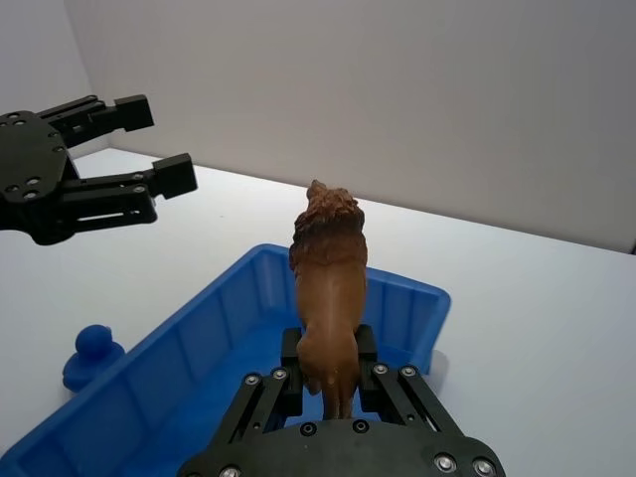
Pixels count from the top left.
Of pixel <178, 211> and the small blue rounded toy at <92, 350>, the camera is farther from pixel <178, 211>.
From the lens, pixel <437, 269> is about 44 cm away.
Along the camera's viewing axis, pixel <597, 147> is 42 cm out.
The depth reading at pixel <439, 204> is 54 cm.
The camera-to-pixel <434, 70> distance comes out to 46 cm.
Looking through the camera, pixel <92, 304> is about 42 cm away.
